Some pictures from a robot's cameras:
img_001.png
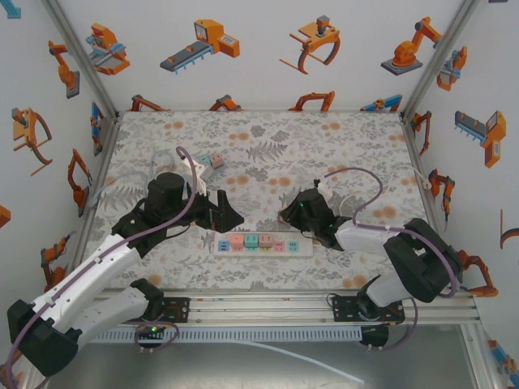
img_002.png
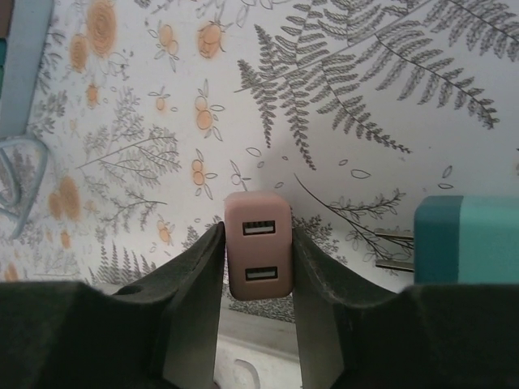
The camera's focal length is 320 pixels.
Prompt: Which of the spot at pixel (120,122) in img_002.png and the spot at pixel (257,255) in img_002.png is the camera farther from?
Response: the spot at pixel (120,122) in img_002.png

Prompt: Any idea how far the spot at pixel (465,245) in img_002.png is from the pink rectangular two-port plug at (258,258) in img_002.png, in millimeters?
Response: about 72 mm

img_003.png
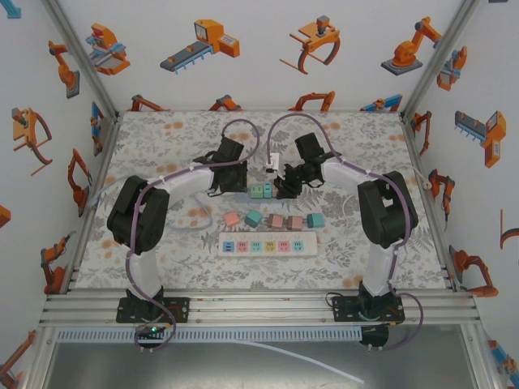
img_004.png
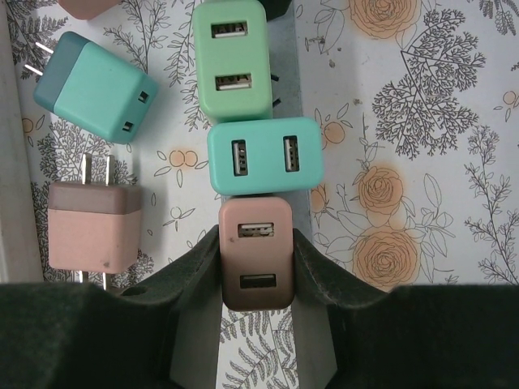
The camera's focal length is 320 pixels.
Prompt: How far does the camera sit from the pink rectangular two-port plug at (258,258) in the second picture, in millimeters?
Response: about 129 mm

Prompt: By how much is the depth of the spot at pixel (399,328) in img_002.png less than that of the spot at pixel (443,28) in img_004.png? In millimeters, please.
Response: 140 mm

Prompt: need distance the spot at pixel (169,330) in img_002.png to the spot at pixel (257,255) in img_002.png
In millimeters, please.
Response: about 72 mm

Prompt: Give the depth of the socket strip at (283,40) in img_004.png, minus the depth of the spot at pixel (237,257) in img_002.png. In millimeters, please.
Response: 52 mm

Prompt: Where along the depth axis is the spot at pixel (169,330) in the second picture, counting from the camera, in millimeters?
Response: about 59 mm

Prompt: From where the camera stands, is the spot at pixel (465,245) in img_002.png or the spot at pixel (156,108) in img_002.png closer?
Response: the spot at pixel (465,245) in img_002.png

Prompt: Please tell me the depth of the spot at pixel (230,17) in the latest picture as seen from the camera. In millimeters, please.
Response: about 108 mm

